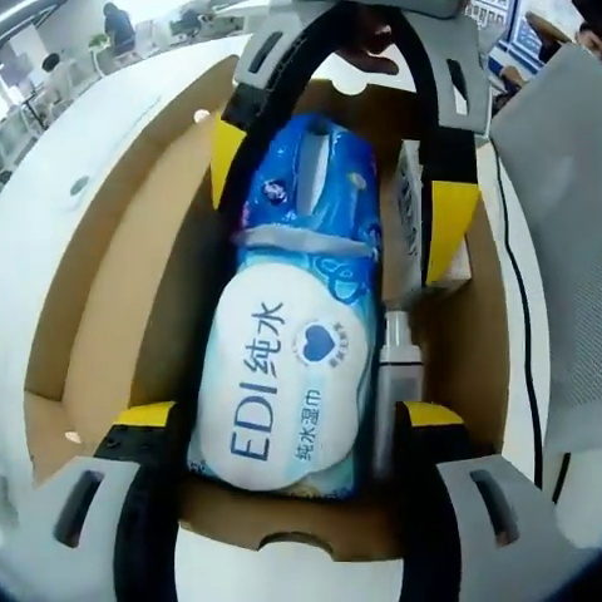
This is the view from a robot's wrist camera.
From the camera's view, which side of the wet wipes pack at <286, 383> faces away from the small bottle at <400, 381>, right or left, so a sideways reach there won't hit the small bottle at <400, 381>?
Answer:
Left.
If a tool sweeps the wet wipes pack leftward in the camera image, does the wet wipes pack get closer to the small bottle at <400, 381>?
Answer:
No.
